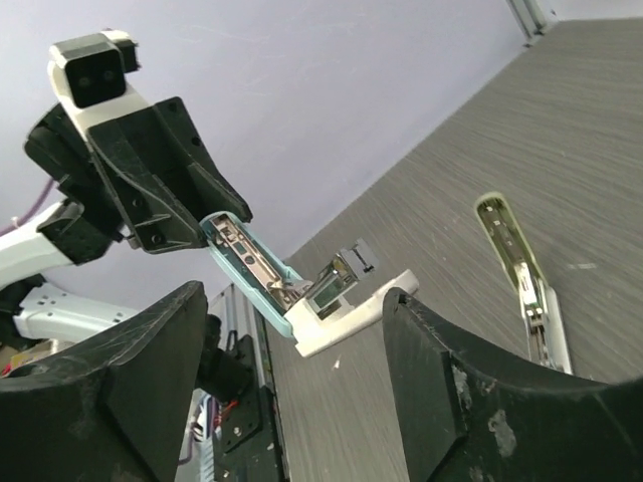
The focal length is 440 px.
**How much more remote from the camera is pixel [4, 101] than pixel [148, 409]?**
That's about 57.8 cm.

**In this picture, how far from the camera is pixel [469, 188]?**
It's roughly 60.6 cm from the lens.

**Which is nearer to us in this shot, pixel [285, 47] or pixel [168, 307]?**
Pixel [168, 307] is nearer.

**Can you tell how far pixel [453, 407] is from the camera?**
It's roughly 8.1 cm from the lens.

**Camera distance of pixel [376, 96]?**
Approximately 82.2 cm.

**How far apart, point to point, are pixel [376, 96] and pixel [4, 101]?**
I'd say 63.2 cm.

